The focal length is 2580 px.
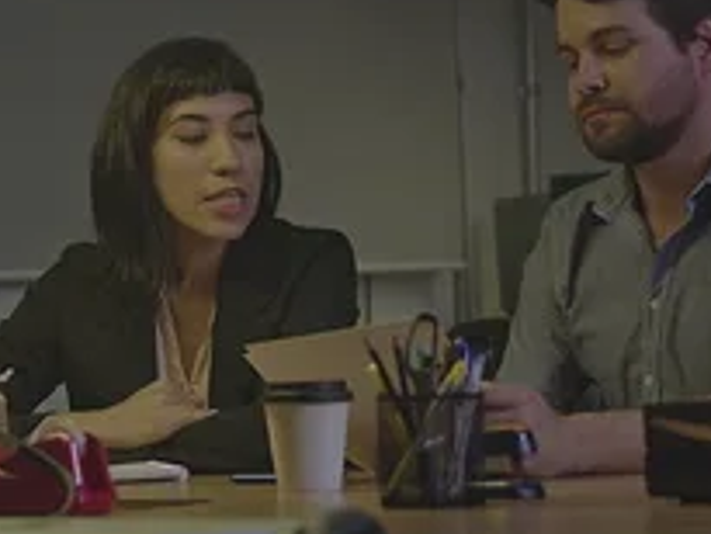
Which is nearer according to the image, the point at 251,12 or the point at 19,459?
the point at 19,459

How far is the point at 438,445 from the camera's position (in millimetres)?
2041

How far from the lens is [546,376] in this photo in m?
3.18

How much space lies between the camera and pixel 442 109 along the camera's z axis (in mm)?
6612

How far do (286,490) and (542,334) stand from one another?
3.08 ft

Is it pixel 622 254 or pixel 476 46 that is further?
pixel 476 46

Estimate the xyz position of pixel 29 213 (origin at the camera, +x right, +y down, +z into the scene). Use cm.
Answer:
(-68, -11, 537)

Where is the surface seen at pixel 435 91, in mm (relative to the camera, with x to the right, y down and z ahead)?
(204, -448, 6597)

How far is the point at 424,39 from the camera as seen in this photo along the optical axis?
21.6 ft

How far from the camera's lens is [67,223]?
5414 millimetres

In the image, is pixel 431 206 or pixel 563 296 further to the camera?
pixel 431 206

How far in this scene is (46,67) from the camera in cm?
539

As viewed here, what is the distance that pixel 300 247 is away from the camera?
358 centimetres

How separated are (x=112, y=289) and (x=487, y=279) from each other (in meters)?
3.16

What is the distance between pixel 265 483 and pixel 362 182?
379 cm

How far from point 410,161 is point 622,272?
337 centimetres

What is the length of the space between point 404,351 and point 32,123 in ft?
10.9

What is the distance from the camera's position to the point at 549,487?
2274 millimetres

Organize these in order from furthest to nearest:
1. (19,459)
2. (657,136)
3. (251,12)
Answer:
(251,12), (657,136), (19,459)

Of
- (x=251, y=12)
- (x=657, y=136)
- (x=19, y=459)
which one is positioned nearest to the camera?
(x=19, y=459)

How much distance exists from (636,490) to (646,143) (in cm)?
94

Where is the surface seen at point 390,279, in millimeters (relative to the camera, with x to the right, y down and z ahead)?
(86, 30, 6387)

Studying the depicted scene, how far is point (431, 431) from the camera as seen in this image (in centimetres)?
205
